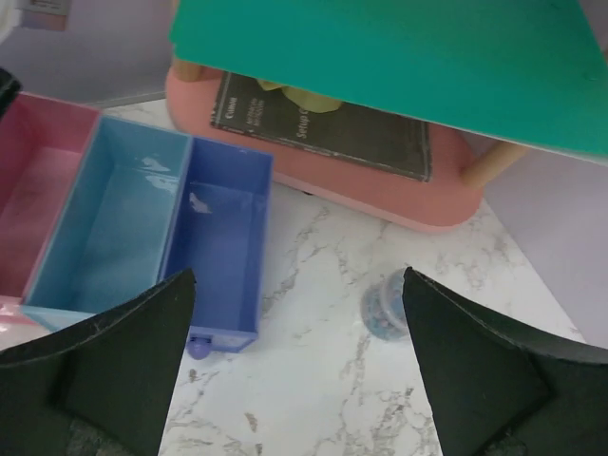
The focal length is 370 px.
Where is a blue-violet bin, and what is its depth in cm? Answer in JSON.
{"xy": [223, 247], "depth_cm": 36.3}
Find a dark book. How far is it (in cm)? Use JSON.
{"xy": [313, 123], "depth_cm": 41.6}
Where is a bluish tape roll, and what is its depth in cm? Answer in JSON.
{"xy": [385, 309], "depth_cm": 33.0}
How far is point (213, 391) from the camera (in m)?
0.31
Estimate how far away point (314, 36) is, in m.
0.22
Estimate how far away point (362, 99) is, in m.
0.21
